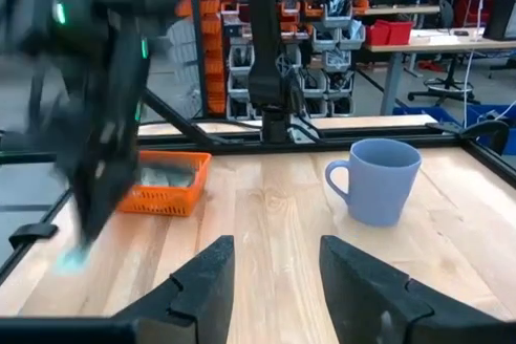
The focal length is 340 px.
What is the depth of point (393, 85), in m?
2.428
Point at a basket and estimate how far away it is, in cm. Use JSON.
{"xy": [151, 199], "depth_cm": 49.2}
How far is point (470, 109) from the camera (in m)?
2.657
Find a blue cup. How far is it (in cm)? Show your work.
Location: (382, 192)
Opposite edges: (332, 162), (409, 193)
Size in the image = √((409 - 332)² + (193 - 162)²) = 83 px
Physical size ≈ 10.4 cm
Depth = focal length · physical size / size in the image = 340 · 10.4 / 83 = 42.6 cm
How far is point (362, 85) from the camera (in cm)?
362.3
